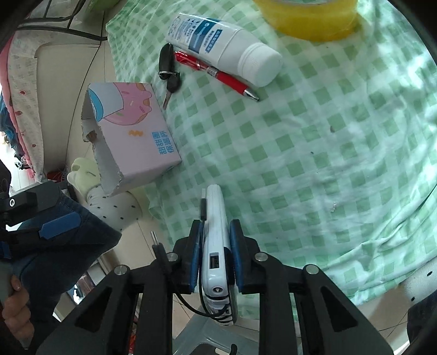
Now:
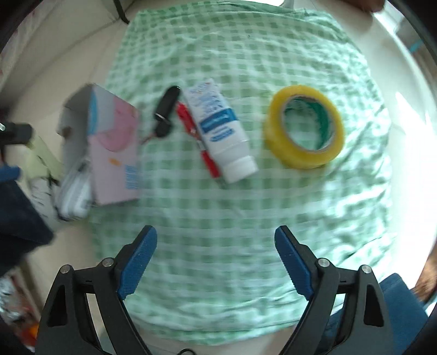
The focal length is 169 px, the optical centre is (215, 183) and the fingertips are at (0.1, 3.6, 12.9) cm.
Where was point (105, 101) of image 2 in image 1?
[105, 90]
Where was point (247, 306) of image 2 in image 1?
[347, 261]
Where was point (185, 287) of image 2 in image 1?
[264, 250]
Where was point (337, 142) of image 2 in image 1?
out of view
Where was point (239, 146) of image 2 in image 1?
[235, 38]
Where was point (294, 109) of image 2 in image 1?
out of view
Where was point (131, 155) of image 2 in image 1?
[156, 122]
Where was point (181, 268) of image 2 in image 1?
[251, 225]
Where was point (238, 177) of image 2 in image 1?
[259, 68]
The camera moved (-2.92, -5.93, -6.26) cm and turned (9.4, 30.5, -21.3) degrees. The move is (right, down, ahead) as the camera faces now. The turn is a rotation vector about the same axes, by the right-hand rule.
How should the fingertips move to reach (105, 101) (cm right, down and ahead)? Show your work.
In image 1: (105, 90)
Lens distortion: large, but it has little effect on this depth
Corrected for the turn = (105, 90) rotated by (-9.4, -30.5, 21.3) degrees = (-1, 10)
Shift in x = -1 - 105 = -106 px
Pixels from centre = -1 - 215 = -216 px
Depth = (focal length · move right - pixels from centre · move ahead) / shift = (169 · (-2.92) - (-216) · (-6.26)) / (-106) = (-493.48 - 1352.16) / (-106) = -1845.64 / (-106) = 17.4 cm
Right of the camera ≈ -15.1 cm
Down from the camera ≈ -11.3 cm
From the fingertips = (right, down, depth) - fingertips = (-15.1, -11.3, 17.4) - (0.1, 3.6, 12.9) = (-15.2, -14.9, 4.5) cm
Would the fingertips close on that exact spot? no
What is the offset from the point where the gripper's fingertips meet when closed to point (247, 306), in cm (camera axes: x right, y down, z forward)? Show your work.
In image 1: (347, 261)
Lens distortion: too large to triangulate
Estimated depth ≈ 21.8 cm
Right of the camera ≈ 5.3 cm
Down from the camera ≈ 20.3 cm
From the fingertips = (right, down, depth) - fingertips = (5.3, 20.3, 21.8) - (0.1, 3.6, 12.9) = (5.2, 16.7, 8.9) cm
Would the fingertips close on that exact spot? no
